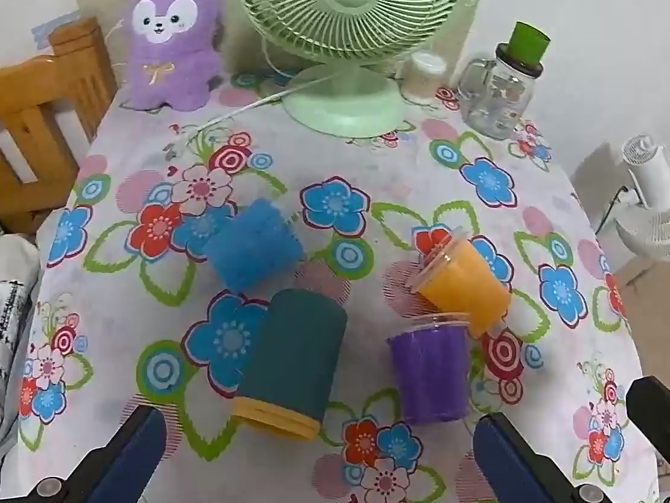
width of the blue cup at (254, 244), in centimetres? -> about 7.2 cm
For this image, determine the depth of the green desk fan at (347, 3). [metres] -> about 0.247 m
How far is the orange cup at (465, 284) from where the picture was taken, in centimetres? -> about 29.9 cm
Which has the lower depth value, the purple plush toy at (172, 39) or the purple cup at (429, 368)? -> the purple cup
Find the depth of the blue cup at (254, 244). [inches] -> about 11.7 in
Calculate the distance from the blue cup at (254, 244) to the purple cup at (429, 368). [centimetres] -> about 16.9 cm
